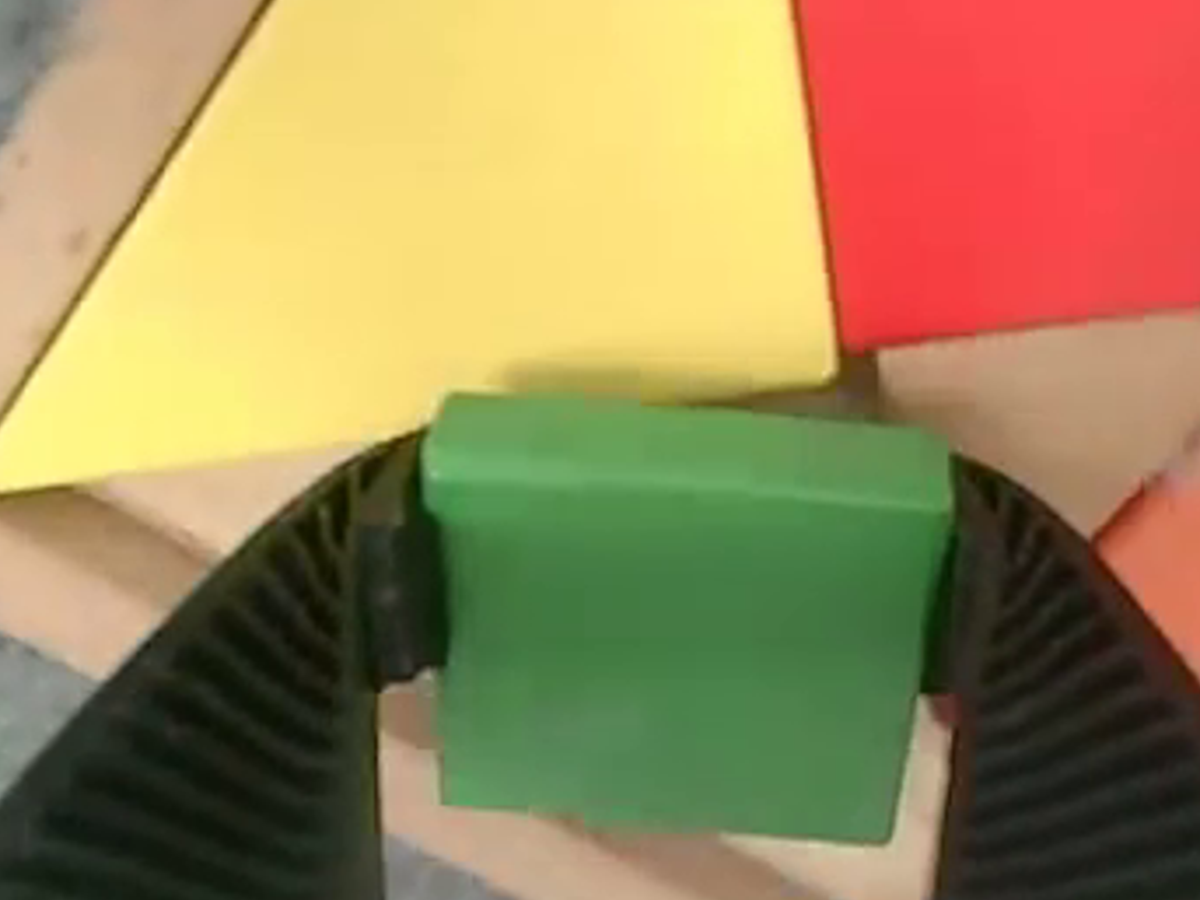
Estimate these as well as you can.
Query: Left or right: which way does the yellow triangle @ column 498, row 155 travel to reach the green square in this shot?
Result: Right.
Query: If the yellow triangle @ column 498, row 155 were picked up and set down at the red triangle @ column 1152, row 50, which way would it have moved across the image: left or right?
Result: Right.
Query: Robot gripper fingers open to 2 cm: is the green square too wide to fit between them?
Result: Yes.
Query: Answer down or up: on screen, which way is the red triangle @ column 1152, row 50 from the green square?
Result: Up.
